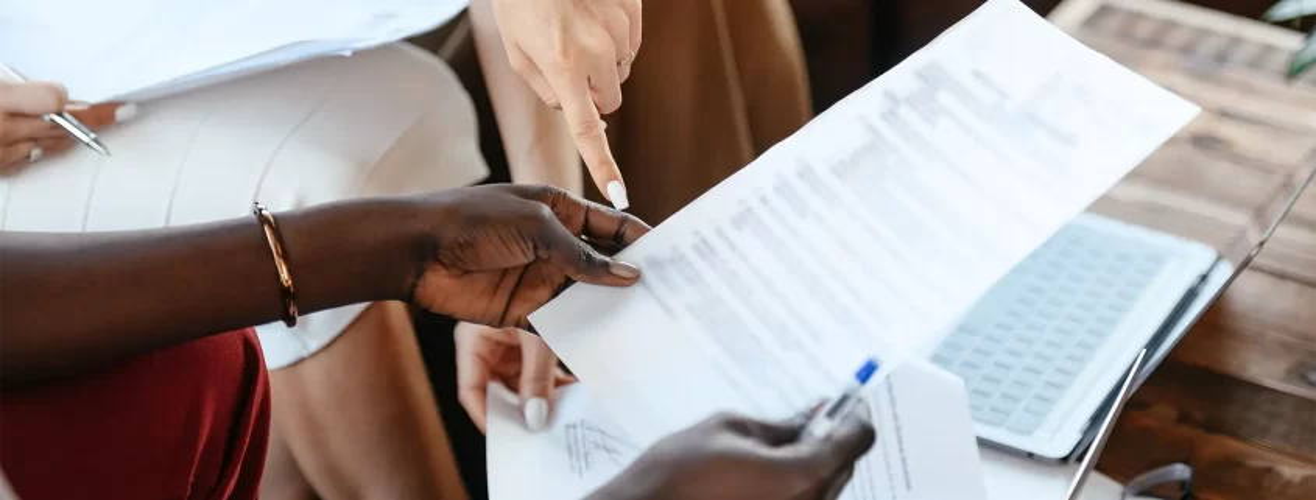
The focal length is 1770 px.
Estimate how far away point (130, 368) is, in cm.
89.0
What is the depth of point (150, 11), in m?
1.140
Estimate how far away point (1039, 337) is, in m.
0.979
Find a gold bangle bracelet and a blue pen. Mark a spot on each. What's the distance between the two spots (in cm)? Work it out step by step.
Gold bangle bracelet: pixel (279, 264), depth ≈ 90.4 cm
Blue pen: pixel (840, 404), depth ≈ 82.1 cm
Gap across the image ≈ 28.5 cm
Depth gap = 90.4 - 82.1 = 8.3 cm
Total distance = sqrt(gap across the image^2 + depth gap^2) = sqrt(28.5^2 + 8.3^2) = 29.7 cm
